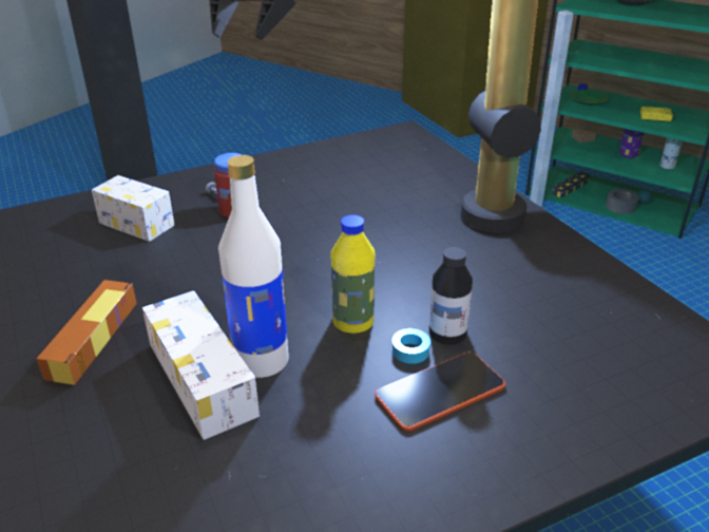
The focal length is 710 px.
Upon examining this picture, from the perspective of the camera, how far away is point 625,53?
268.5cm

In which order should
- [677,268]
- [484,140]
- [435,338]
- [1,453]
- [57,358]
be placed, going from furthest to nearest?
[677,268]
[484,140]
[435,338]
[57,358]
[1,453]

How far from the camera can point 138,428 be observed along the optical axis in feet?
2.865

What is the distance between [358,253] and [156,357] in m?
0.317

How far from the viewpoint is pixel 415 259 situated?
1183 mm

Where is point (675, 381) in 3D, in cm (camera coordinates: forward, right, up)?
(94.2, 41.8, -15.1)

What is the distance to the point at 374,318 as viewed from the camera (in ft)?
3.429

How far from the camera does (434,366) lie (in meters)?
0.953

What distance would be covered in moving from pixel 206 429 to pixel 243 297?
165 mm

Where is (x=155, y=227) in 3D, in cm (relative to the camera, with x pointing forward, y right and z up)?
(123.7, -35.0, 6.8)

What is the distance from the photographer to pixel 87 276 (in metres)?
1.148

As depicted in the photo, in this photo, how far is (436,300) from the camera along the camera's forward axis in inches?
38.33

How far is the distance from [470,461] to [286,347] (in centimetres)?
28.5

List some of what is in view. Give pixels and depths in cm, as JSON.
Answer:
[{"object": "box", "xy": [87, 333], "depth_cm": 96.5}, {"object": "phone", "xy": [439, 391], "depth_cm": 91.6}, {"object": "bottle", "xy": [451, 299], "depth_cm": 95.9}]

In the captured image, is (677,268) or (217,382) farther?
(677,268)

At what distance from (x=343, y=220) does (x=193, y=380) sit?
0.290m

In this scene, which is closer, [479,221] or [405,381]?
[405,381]

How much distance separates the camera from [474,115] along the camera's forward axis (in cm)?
119.6
